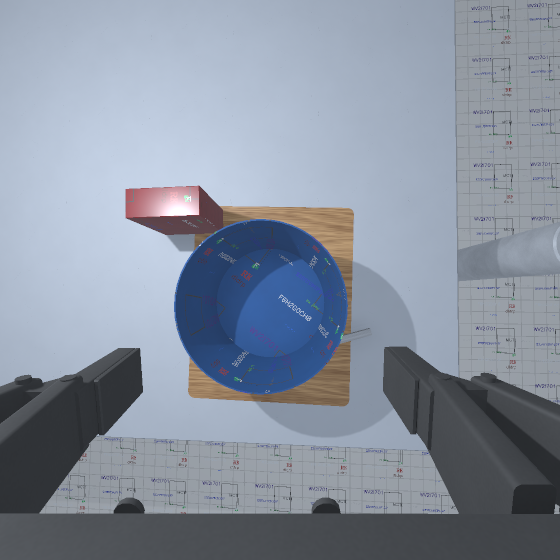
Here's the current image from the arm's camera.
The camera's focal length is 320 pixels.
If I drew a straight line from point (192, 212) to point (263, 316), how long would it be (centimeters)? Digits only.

21.6

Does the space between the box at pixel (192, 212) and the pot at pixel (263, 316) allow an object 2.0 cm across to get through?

yes

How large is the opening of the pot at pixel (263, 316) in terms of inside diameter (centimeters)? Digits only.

22.8

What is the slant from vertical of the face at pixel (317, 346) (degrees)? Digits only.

9

